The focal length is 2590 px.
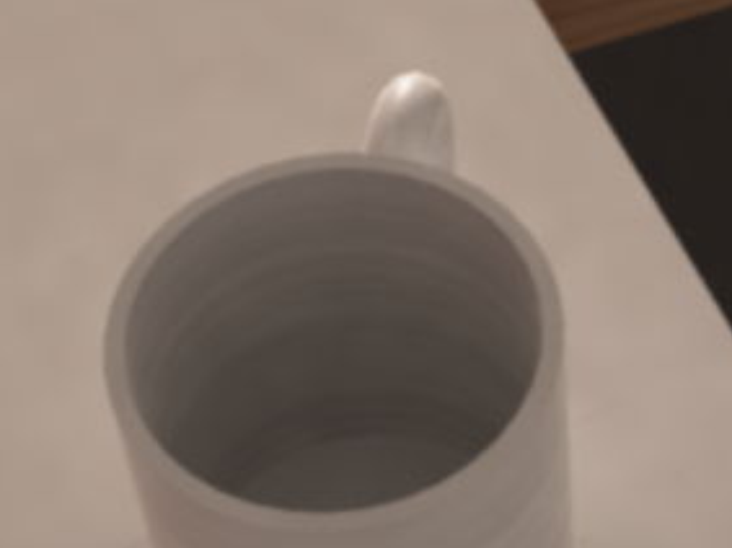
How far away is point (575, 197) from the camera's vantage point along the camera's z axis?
476 mm

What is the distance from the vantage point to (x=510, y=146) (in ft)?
1.590

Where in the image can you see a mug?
(353, 401)

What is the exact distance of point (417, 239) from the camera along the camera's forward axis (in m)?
0.396

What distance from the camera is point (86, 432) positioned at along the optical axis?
0.454 metres
